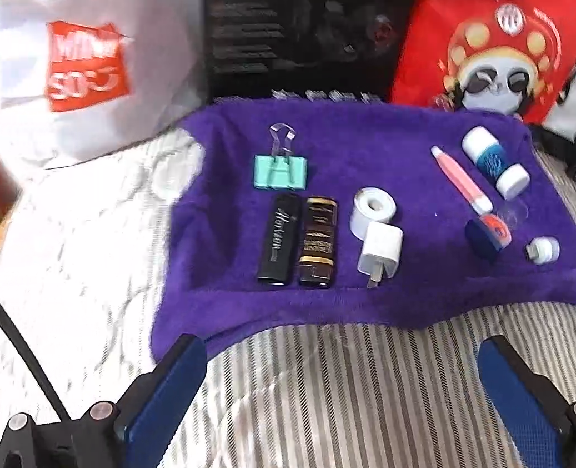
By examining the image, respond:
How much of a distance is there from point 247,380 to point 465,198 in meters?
0.246

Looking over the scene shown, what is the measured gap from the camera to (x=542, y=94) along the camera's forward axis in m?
0.321

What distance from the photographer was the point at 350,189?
0.956ft

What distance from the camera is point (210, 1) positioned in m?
0.261

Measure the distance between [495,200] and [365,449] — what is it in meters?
0.255

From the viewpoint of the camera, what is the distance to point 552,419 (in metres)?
0.054

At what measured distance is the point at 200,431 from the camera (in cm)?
18.2

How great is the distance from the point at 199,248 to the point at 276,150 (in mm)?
118

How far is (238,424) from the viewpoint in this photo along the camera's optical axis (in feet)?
0.609

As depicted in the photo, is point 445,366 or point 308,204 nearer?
point 445,366

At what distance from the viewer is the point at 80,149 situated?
0.995 ft

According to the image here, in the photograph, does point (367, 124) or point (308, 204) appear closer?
point (308, 204)

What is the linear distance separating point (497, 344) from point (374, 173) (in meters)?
0.233

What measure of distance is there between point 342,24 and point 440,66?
0.373ft

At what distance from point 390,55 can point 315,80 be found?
3.37 inches

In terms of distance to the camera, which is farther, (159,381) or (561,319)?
(561,319)

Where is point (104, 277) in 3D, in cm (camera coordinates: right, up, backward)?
(-15.0, -3.3, -24.6)

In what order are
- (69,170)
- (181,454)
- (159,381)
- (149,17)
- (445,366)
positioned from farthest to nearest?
(69,170)
(149,17)
(445,366)
(181,454)
(159,381)

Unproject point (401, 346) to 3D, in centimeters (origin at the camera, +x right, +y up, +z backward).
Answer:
(7.5, -7.7, -21.3)

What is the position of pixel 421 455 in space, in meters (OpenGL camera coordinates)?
(0.078, -0.139, -0.168)

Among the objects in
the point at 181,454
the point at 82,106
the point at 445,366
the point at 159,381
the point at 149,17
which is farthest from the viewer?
the point at 82,106

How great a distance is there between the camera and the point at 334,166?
1.010 feet

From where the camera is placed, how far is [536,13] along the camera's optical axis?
23.6cm
